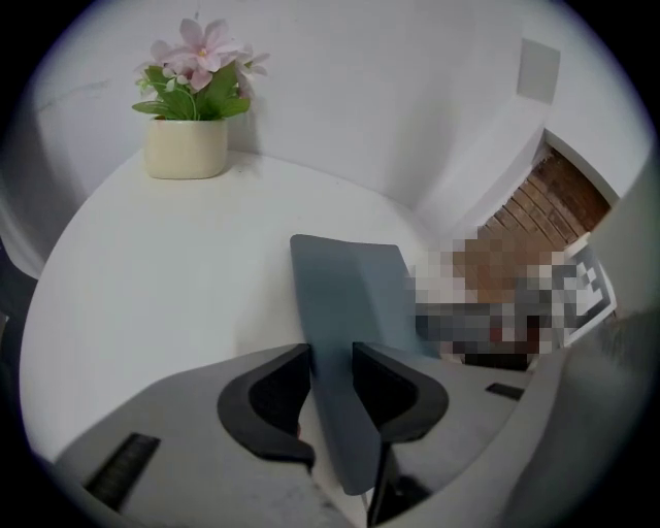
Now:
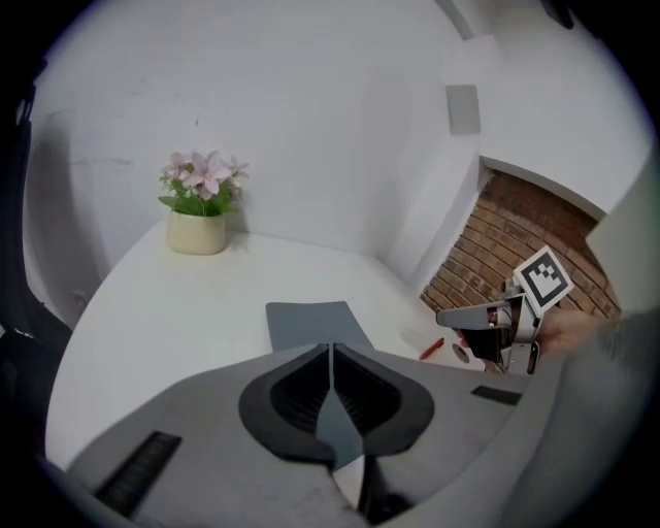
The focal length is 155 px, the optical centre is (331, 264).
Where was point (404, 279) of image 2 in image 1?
[437, 237]
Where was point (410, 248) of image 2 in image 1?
[450, 204]
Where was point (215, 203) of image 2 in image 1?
[213, 101]
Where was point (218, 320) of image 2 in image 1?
[209, 281]
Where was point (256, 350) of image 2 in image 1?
[274, 334]
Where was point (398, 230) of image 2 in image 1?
[440, 181]
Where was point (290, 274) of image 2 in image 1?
[318, 211]
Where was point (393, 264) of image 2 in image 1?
[425, 219]
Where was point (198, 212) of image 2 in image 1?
[187, 116]
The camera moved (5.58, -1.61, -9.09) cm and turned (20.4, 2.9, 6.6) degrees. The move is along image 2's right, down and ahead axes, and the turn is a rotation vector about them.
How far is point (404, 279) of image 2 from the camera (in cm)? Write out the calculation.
Same point in image 1: (437, 237)
Lens distortion: too large to triangulate
Depth by eye ~ 71.1 cm
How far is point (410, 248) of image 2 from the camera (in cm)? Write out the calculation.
Same point in image 1: (450, 204)
Lens distortion: too large to triangulate
Depth by eye ~ 70.1 cm
